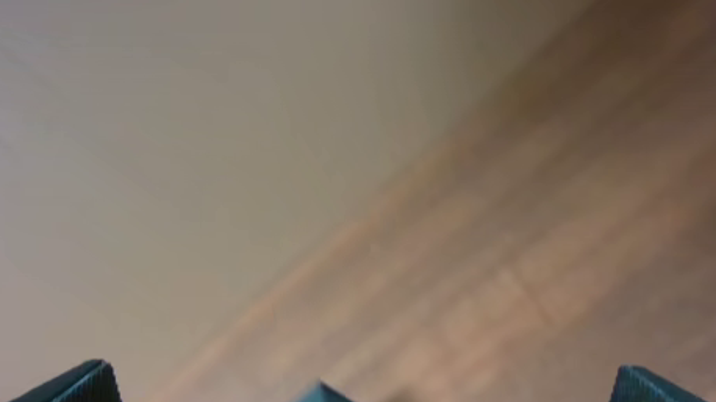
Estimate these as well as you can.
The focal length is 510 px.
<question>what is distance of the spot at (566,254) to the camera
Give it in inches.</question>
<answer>The camera is 19.8 inches from the spot at (566,254).</answer>
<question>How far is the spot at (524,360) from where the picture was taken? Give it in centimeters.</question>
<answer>The spot at (524,360) sits about 46.1 centimeters away.</answer>
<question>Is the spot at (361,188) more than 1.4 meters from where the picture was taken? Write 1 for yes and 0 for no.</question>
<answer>0</answer>
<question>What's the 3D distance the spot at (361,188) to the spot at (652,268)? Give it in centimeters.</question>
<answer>It comes to 44.0 centimeters.</answer>
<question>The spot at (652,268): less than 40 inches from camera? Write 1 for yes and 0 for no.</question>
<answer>1</answer>
